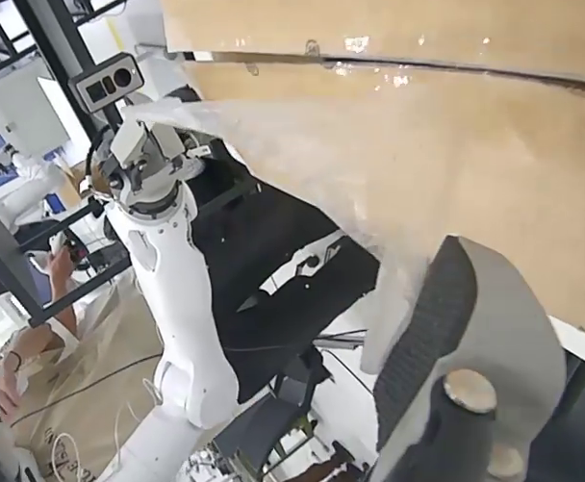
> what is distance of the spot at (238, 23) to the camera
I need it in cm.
26 centimetres
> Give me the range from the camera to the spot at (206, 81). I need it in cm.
35 centimetres
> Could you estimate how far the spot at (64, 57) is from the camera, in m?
0.85 metres
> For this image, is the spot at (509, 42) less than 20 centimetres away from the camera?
yep
